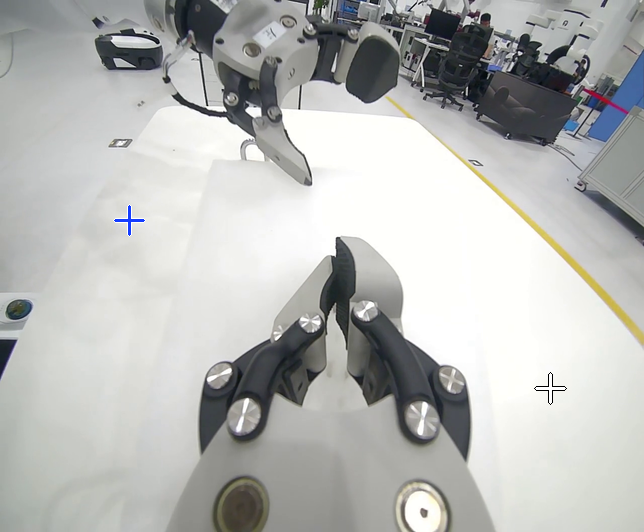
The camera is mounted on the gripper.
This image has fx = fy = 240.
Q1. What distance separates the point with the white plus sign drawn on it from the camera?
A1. Roughly 189 millimeters.

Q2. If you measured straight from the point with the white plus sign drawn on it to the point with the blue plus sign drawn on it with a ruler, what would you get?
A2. Roughly 444 millimeters.

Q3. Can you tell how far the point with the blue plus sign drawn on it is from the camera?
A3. Roughly 261 millimeters.

